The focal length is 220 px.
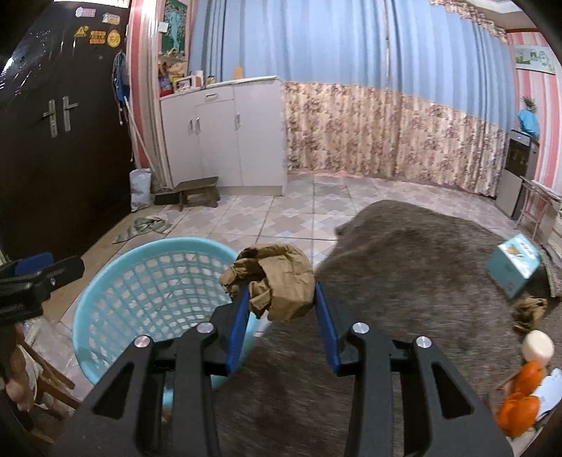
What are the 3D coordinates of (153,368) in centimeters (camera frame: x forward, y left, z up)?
(5.2, 4.3, -4.6)

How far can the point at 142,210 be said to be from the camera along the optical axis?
63.15 inches

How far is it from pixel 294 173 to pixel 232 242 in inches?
49.45

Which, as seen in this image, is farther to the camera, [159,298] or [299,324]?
[159,298]

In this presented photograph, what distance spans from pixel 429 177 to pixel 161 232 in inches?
103.46

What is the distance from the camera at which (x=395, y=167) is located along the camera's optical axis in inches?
78.45

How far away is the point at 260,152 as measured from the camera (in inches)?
60.44

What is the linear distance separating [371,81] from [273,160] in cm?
127.9

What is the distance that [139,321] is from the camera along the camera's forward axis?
0.289 m

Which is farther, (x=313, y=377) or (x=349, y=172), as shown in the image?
(x=349, y=172)

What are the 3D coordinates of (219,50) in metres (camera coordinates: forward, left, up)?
(1.454, 0.585, 1.720)

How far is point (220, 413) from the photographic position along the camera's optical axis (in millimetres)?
116

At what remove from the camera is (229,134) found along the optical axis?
146.7cm

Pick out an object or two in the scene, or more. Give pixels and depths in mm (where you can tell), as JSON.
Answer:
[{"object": "blue box", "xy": [518, 266]}, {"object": "grey rug", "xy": [422, 263], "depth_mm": 239}, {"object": "white round lid", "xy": [537, 346]}, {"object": "crumpled brown paper wad", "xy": [278, 278], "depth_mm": 108}, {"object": "basket", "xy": [155, 281], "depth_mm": 311}, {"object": "brown crumpled scrap", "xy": [530, 309]}]

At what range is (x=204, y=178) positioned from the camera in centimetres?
166.4

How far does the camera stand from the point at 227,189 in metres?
1.715

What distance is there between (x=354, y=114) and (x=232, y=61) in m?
1.279

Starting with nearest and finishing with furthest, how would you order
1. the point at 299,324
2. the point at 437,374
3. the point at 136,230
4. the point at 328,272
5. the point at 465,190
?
the point at 437,374 → the point at 299,324 → the point at 328,272 → the point at 136,230 → the point at 465,190
